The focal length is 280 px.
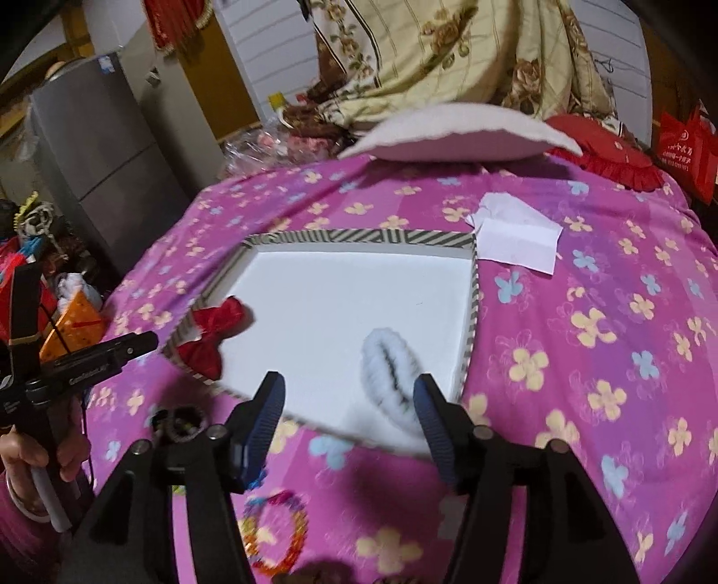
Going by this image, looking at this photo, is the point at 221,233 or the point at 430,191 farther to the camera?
the point at 221,233

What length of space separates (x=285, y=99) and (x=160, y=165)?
2.459 ft

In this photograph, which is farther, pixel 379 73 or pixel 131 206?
pixel 131 206

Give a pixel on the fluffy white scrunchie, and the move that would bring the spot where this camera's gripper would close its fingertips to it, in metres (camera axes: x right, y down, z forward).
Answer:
[391, 378], offset (0.029, 0.012, 0.052)

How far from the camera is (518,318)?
224mm

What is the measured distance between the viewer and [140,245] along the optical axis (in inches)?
42.22

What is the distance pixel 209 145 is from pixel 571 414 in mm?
1808

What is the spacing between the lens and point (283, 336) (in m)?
0.294

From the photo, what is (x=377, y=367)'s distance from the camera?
18.8cm

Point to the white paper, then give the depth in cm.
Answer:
[516,238], 26.9 cm

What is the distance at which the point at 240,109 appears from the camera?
1.013m

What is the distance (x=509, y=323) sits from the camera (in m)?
0.226

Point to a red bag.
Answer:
(687, 153)

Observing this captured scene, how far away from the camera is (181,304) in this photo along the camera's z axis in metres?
0.406

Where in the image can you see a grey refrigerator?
(103, 157)

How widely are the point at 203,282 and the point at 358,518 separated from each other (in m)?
0.420

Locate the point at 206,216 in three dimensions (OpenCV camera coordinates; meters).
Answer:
(-0.377, -0.243, 0.641)

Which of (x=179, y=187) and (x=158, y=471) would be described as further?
(x=179, y=187)

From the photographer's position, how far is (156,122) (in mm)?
1136

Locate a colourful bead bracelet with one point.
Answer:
[274,535]

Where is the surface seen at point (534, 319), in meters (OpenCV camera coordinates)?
(0.175, 0.012, 0.213)

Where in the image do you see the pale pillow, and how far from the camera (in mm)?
[453,135], 354 mm

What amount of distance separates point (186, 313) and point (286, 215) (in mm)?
255
